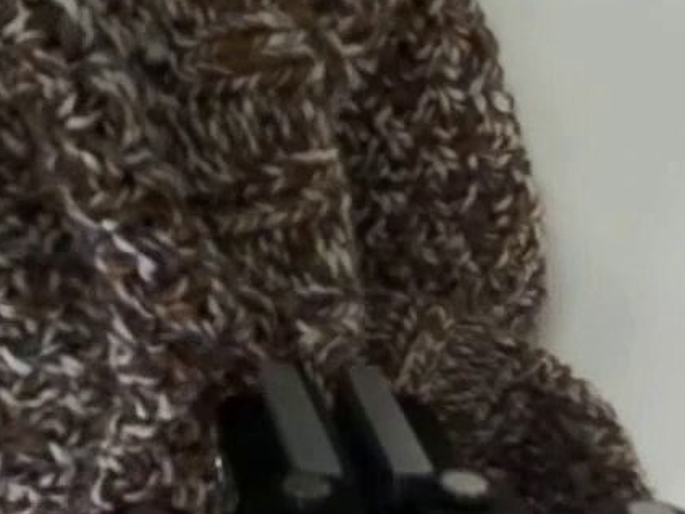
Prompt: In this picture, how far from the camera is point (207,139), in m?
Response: 0.168m

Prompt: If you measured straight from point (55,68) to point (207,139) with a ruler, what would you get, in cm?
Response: 2.5cm

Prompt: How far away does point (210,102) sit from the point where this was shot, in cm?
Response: 16.7cm

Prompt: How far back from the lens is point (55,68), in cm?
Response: 16.1cm

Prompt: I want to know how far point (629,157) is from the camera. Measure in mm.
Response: 216mm

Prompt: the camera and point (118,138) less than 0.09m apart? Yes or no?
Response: No

